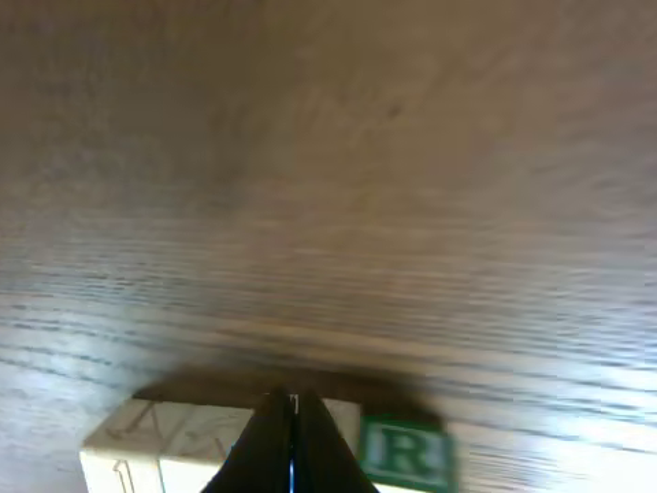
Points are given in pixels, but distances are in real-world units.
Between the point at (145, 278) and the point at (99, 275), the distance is 2 centimetres.
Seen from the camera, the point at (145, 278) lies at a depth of 16 centimetres.
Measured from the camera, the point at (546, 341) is 14 centimetres away.
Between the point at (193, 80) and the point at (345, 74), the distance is 5 centimetres.
